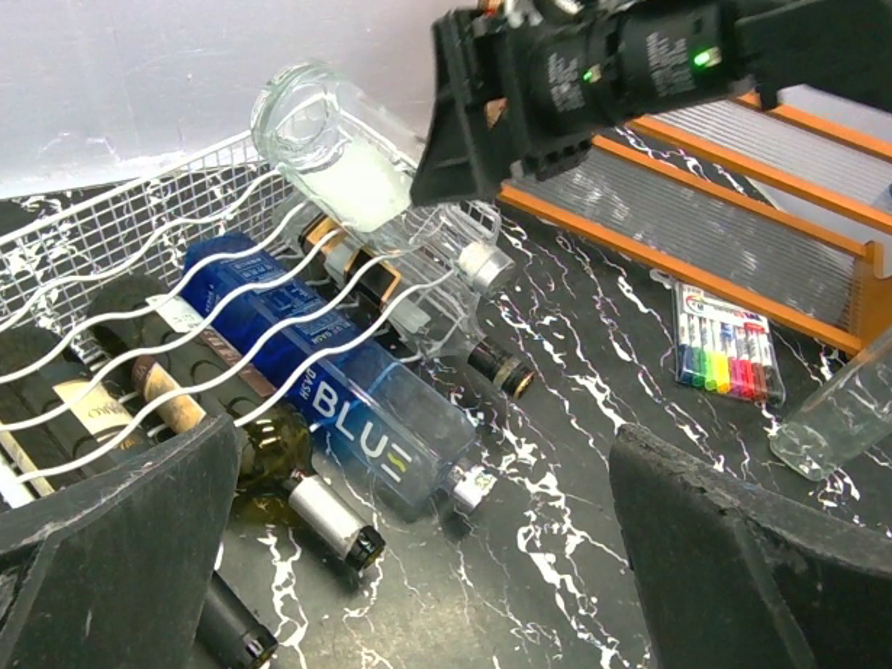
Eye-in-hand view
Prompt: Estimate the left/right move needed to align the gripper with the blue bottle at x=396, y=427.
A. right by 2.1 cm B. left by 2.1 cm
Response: B.

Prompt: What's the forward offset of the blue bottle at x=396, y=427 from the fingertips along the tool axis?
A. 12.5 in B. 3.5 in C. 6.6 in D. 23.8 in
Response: C.

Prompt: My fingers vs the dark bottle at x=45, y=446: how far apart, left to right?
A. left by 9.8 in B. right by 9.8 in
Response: A.

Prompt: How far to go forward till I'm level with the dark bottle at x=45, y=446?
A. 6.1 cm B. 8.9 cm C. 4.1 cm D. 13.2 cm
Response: D.

